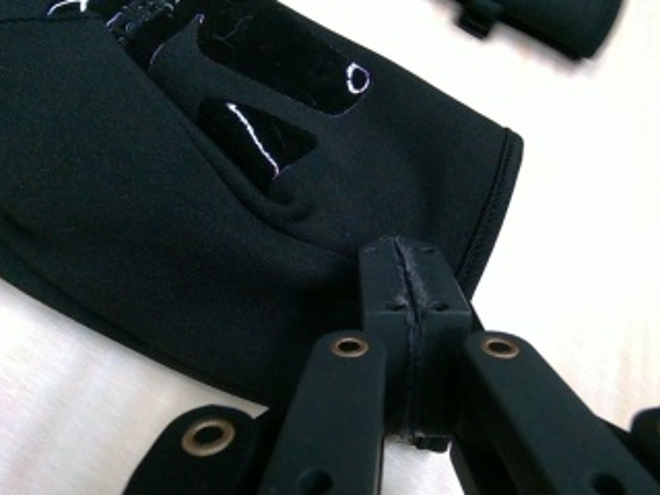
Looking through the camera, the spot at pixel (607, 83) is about 0.164 metres away.
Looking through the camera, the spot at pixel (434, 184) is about 0.121 metres away.
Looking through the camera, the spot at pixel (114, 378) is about 0.088 metres away.
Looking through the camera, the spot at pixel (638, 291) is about 0.134 metres away.
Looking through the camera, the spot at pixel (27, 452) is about 0.099 metres away.
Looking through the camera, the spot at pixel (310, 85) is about 0.127 metres away.
